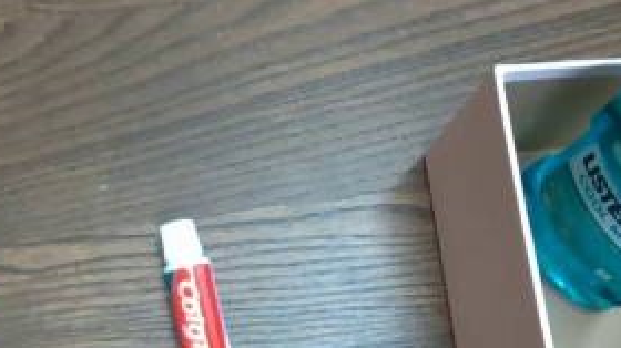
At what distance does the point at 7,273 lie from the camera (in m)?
0.332

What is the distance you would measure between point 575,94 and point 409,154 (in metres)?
0.093

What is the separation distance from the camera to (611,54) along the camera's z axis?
1.338 feet

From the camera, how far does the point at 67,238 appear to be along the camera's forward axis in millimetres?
341

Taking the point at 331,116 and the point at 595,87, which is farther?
the point at 331,116

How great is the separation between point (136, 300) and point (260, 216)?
0.235ft

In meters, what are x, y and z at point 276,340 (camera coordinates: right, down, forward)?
(-0.016, 0.078, 0.337)

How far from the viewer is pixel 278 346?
1.102ft

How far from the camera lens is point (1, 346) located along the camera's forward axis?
1.055 ft

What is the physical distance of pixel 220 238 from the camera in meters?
0.349

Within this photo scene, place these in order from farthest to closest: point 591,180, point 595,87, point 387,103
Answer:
1. point 387,103
2. point 595,87
3. point 591,180

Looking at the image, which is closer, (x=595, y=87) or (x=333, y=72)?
(x=595, y=87)

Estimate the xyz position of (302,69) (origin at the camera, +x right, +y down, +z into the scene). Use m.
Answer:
(-0.004, -0.055, 0.383)

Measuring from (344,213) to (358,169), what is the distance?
0.025 m

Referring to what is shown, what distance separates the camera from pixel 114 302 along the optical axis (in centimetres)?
33.3

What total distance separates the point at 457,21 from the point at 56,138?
0.735ft

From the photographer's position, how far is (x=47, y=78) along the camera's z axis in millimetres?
365

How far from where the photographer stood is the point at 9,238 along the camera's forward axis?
1.107 feet

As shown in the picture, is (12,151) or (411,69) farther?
(411,69)

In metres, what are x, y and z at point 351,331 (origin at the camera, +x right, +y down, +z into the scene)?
(0.019, 0.075, 0.342)

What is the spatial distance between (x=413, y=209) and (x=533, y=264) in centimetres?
11.1

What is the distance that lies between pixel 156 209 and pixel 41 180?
0.058 metres

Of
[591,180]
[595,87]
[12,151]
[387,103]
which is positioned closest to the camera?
[591,180]
